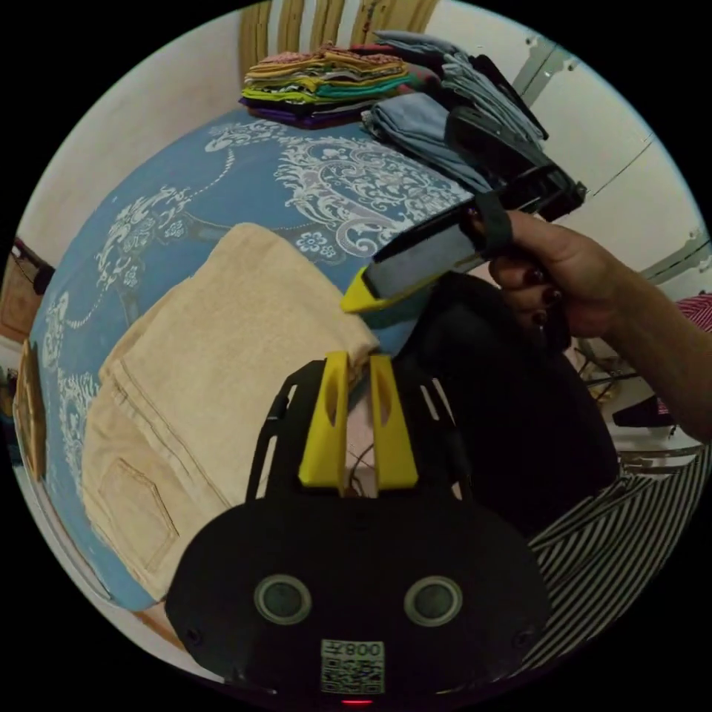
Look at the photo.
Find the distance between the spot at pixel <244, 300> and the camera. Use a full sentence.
Relative to the camera, the spot at pixel <244, 300> sits at a depth of 9.7in.
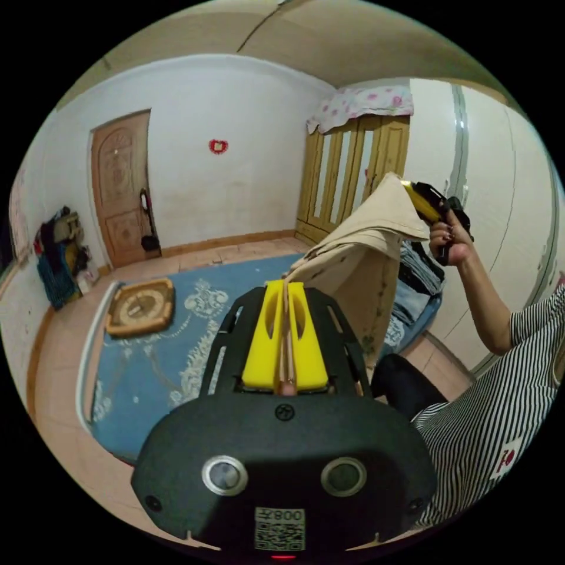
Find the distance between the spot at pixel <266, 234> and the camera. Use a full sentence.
Relative to the camera, the spot at pixel <266, 234> sits at a depth of 121.9in.
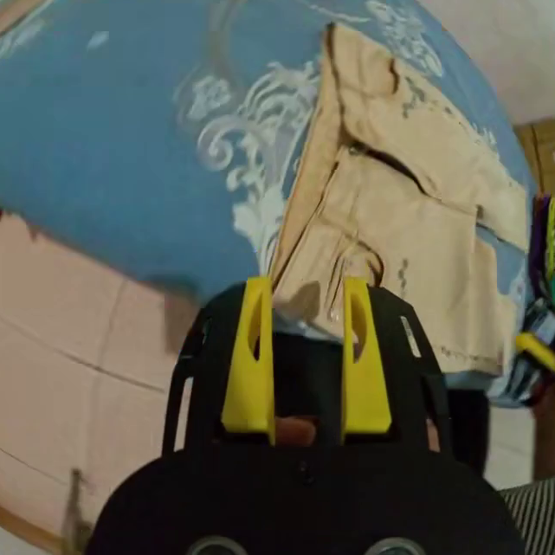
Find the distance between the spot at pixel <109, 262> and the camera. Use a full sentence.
Relative to the camera, the spot at pixel <109, 262> sits at a depth of 9.1in.
